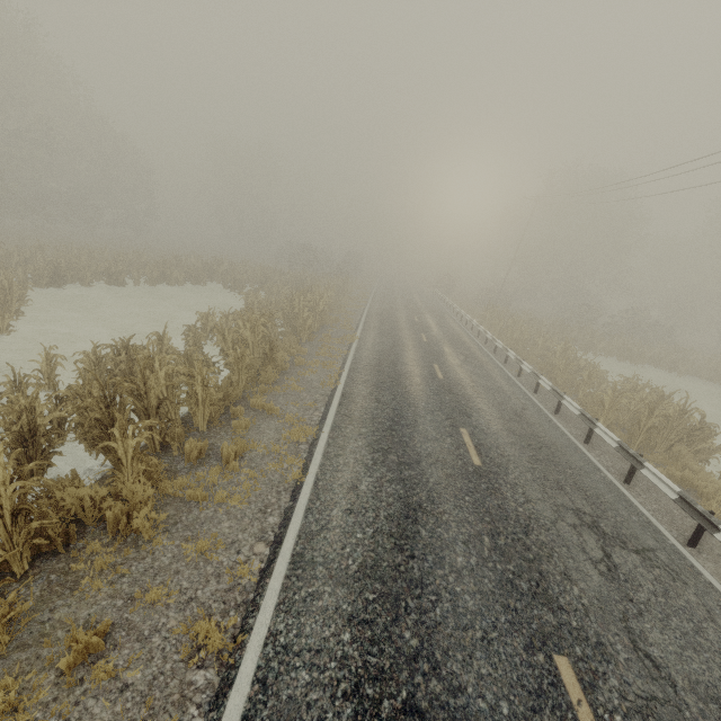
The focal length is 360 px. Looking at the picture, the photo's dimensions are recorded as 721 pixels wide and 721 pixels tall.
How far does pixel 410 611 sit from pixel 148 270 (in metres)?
24.8

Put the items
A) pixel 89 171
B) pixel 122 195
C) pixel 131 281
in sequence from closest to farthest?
pixel 131 281, pixel 89 171, pixel 122 195

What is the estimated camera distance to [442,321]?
26750mm

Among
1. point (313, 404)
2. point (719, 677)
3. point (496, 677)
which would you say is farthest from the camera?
point (313, 404)

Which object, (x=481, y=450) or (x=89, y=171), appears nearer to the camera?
(x=481, y=450)

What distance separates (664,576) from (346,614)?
5529 millimetres

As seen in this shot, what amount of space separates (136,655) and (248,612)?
3.88 ft

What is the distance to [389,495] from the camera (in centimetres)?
682

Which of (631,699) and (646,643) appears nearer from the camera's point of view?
(631,699)

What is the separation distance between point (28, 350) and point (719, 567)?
19.2 meters

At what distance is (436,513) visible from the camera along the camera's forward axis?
6.52 meters

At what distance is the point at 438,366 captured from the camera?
1530cm

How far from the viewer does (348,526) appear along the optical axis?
5.93 m

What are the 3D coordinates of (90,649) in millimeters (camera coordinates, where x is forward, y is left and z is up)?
(3855, 2886, -3090)

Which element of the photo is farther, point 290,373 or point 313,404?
point 290,373

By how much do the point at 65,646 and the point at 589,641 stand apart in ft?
20.3

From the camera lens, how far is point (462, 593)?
5.03 metres

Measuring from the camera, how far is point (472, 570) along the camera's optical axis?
543cm

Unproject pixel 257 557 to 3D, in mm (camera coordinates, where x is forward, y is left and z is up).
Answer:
(5297, 1515, -2888)

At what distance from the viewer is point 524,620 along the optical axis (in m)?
4.79
